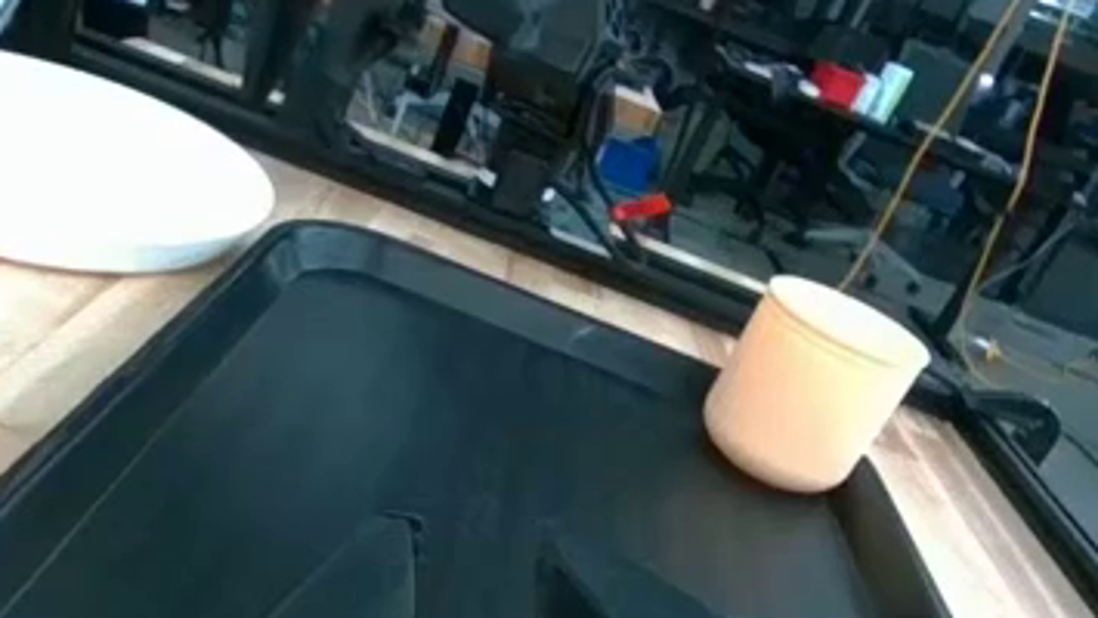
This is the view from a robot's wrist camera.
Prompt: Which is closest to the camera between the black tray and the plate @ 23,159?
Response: the black tray

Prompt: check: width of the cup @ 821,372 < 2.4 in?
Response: no

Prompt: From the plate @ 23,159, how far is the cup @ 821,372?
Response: 17.4 in

